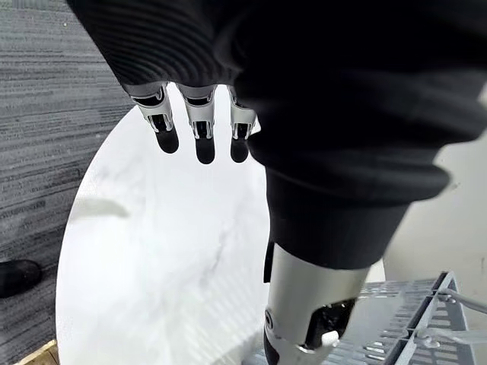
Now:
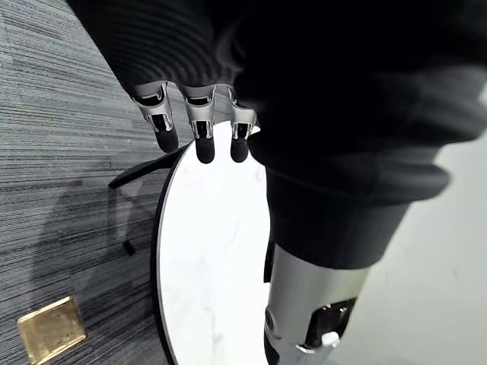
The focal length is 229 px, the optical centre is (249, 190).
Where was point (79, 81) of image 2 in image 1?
[20, 77]
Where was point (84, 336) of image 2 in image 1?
out of view
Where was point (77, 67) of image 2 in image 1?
[15, 60]
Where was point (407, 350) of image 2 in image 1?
out of view
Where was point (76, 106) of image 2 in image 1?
[21, 108]
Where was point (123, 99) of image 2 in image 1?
[82, 86]
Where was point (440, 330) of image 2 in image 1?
out of view
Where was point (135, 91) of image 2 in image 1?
on the gripper
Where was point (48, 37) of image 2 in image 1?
out of view
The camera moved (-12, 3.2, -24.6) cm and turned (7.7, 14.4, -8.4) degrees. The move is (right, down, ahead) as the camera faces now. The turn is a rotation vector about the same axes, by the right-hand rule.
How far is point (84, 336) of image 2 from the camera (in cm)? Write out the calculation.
In image 1: out of view, so can't triangulate
Depth ≈ 56.5 cm
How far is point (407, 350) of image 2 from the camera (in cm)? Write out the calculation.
In image 1: out of view, so can't triangulate
Depth ≈ 88.6 cm
